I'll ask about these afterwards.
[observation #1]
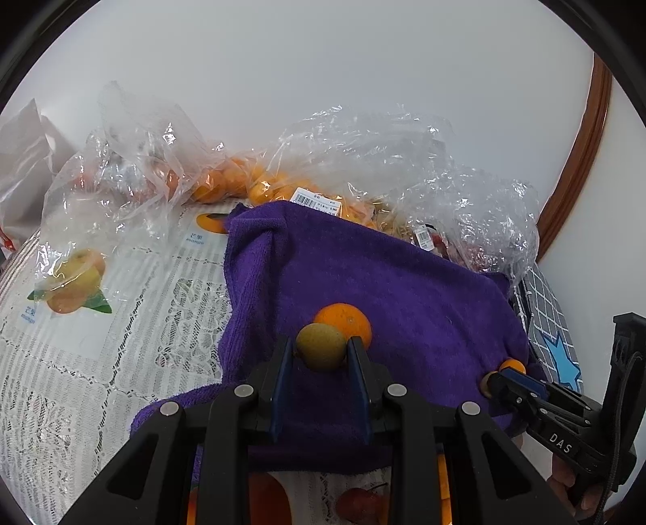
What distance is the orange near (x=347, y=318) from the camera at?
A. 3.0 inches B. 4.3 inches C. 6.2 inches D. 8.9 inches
C
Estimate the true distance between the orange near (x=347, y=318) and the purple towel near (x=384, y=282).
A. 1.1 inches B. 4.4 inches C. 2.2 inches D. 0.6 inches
B
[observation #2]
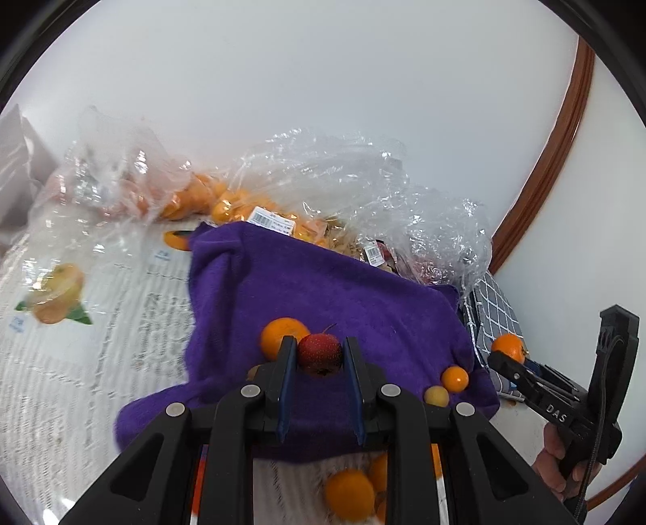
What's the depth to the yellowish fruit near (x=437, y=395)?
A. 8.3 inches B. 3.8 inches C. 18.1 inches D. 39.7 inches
A
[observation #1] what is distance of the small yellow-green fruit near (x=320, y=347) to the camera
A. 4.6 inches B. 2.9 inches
A
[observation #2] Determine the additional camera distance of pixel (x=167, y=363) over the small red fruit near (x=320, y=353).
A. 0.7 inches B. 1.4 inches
B
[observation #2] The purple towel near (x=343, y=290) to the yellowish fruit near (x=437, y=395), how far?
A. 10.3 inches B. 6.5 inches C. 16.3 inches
B
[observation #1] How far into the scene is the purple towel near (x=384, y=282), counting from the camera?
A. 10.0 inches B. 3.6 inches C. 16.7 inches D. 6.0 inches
A
